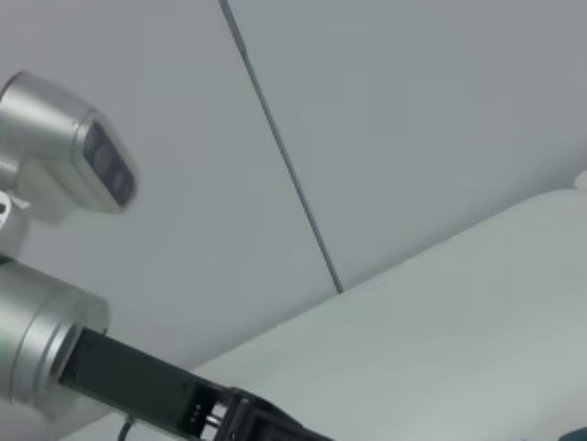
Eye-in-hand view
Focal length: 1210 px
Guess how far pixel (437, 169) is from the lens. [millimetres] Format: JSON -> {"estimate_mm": 879}
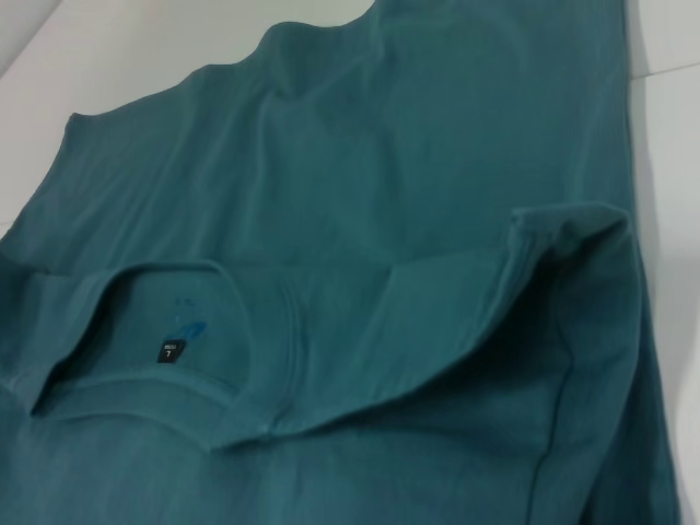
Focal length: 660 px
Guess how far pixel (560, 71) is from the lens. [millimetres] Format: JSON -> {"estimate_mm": 356}
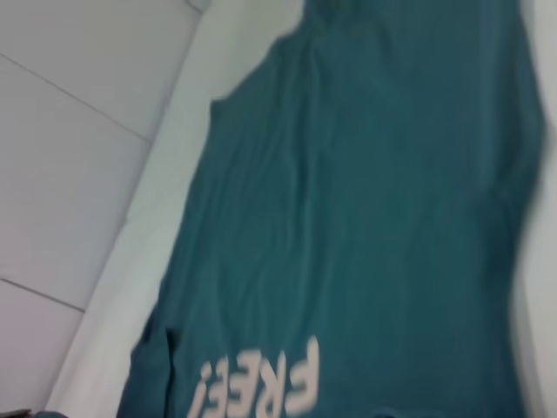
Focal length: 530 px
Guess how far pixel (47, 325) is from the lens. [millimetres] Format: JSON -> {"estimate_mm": 931}
